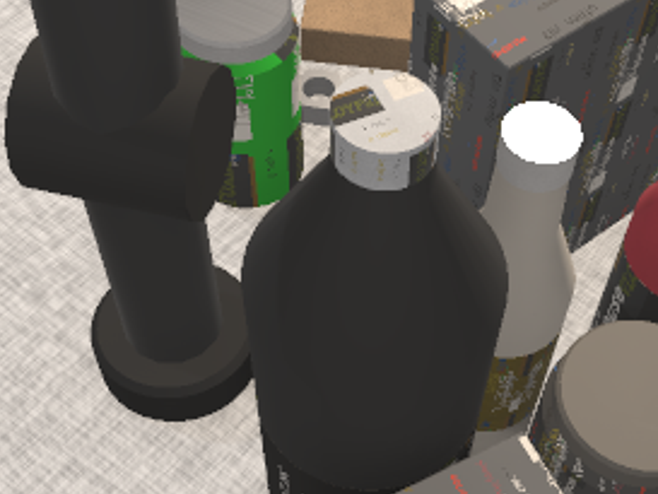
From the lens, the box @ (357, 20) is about 71.7 cm away.
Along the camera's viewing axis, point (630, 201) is 64.8 cm out.
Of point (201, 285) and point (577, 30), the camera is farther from point (201, 285).
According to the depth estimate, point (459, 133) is 50.3 cm from the camera.
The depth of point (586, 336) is 48.4 cm.
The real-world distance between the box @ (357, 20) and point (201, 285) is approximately 26.4 cm.
